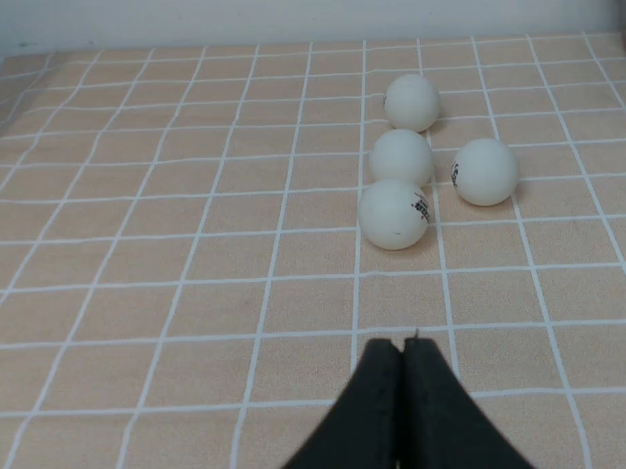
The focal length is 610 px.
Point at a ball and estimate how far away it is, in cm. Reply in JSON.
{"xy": [484, 168], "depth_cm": 35.4}
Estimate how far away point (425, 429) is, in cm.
8.3
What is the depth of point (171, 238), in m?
0.363
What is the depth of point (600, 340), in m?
0.293
